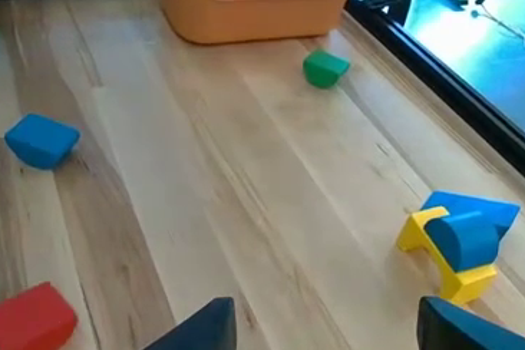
If both were the same real size, which would look smaller in the photo: the small green block near (326, 68) or the red block near (29, 323)?

the small green block

Taking max over x of the image's centre point and the red block near (29, 323), which would be picked, the object or the centre?

the centre

If the small green block near (326, 68) were perfectly sharp in this shot, would any blur on the red block near (29, 323) come from it being in front of the focus or behind the focus?

in front of the focus

With y measured upward from the image's bottom edge, which of the small green block near (326, 68) or the blue block near (42, 139) comes first when sorting by y ascending?

the blue block

If you swept your eyes down from the top edge of the picture, which of the blue block near (42, 139) or the yellow arch block near (466, 284) would you come to first?

the blue block

On the horizontal interval spanning the centers of the blue block near (42, 139) and the yellow arch block near (466, 284), which end, right or left, is the yellow arch block near (466, 284) at?

right

